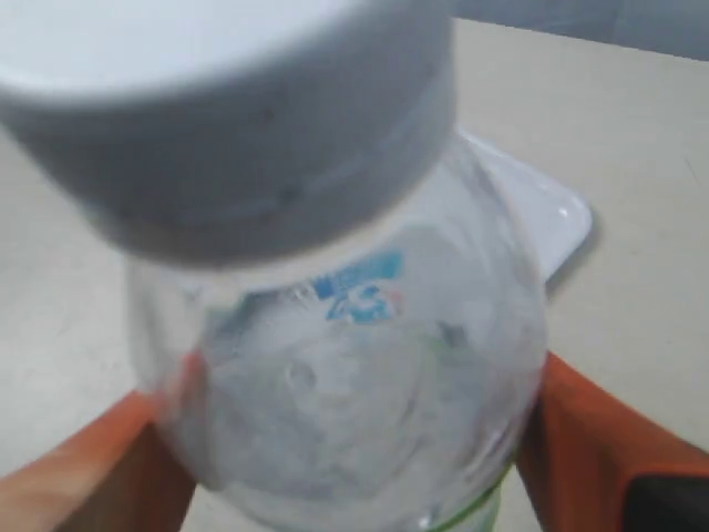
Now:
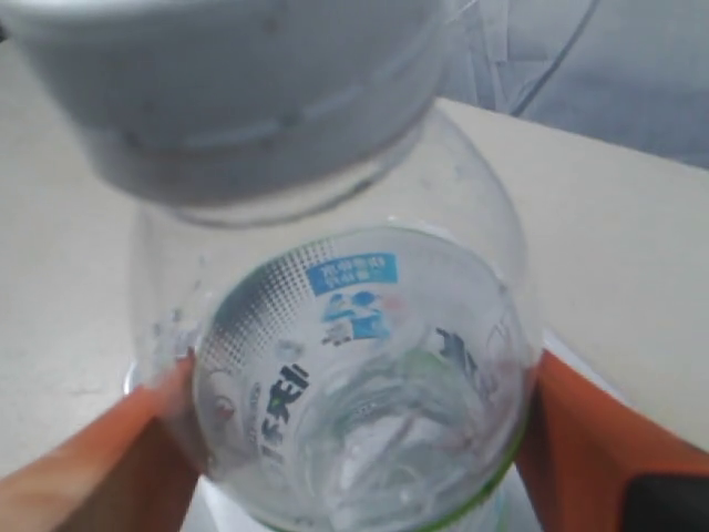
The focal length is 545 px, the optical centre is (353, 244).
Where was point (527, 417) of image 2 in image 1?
on the gripper
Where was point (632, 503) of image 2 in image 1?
on the gripper
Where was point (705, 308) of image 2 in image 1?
[545, 121]
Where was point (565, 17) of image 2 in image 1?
out of view
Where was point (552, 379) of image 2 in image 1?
on the gripper
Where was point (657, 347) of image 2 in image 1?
[523, 143]
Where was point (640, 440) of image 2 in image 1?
on the gripper
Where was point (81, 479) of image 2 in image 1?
on the gripper
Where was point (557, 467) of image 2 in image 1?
on the gripper
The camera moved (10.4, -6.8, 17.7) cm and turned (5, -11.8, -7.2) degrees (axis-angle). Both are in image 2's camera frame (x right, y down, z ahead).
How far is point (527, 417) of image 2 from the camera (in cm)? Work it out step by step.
Same point in image 1: it moves with the camera, so can't triangulate
Depth by eye ≈ 10.8 cm
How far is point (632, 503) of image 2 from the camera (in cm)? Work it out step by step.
Same point in image 1: it moves with the camera, so can't triangulate
Depth by eye ≈ 7.1 cm
